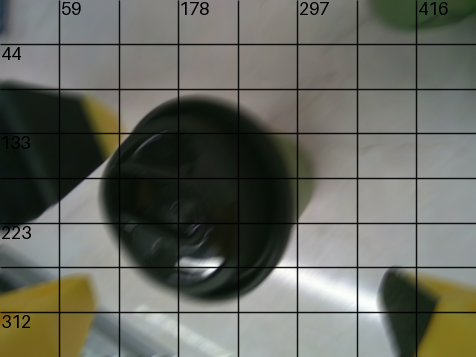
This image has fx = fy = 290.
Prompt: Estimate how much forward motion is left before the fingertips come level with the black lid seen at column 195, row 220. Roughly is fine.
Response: About 1 inch

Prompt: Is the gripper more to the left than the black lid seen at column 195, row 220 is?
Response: No

